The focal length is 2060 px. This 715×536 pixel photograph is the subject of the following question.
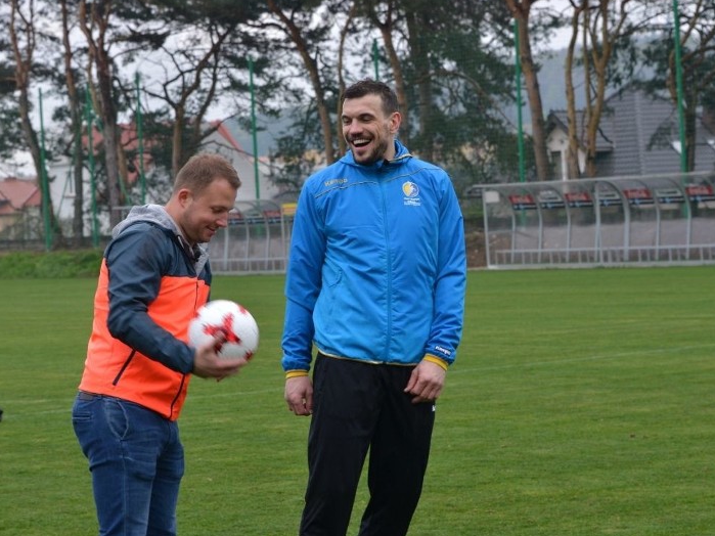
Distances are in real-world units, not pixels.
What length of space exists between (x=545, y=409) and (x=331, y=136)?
4897 centimetres

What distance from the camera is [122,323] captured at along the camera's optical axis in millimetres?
6295

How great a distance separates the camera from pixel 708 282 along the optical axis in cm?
3794

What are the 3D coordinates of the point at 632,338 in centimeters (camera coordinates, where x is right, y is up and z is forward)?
(316, -80, 2364)

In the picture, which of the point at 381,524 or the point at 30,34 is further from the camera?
the point at 30,34

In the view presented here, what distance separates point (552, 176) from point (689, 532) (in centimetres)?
4797

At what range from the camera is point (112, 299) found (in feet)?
20.9

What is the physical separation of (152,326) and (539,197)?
4852 cm

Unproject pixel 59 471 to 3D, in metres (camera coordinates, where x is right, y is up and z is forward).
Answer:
(-1.88, -1.28, 12.96)

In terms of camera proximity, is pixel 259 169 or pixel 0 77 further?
pixel 0 77

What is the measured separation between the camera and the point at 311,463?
7616 millimetres

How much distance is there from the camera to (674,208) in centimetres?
4994

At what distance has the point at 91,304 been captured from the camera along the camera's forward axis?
41.6 m

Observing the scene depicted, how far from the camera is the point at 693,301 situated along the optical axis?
31.4 m

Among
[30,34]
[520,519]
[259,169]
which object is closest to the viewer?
[520,519]

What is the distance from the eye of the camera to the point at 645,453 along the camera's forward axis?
12790 millimetres

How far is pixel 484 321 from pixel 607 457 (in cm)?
1635

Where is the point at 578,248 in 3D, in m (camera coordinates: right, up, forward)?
(5.73, 0.52, 53.36)

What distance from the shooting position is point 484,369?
20.2 metres

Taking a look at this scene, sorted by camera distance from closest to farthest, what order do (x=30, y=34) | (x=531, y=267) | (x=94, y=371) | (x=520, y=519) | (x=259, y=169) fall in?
(x=94, y=371) → (x=520, y=519) → (x=531, y=267) → (x=259, y=169) → (x=30, y=34)

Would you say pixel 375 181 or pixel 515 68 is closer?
pixel 375 181

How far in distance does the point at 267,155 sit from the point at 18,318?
3008 centimetres

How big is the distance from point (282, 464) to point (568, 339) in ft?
37.7
